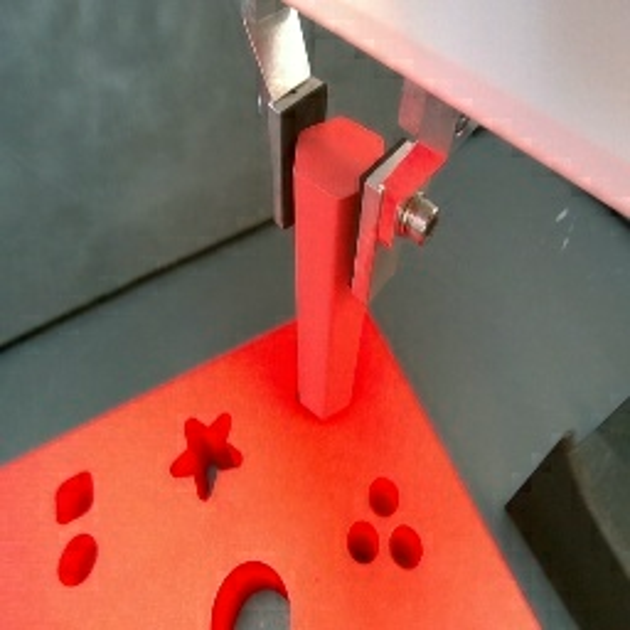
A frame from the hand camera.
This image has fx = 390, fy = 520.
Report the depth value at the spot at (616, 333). about 11.6 inches
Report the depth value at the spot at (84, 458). about 8.3 inches
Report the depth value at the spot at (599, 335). about 11.6 inches
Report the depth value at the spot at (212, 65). about 13.1 inches
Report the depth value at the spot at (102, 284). about 12.7 inches
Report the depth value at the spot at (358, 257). about 5.2 inches
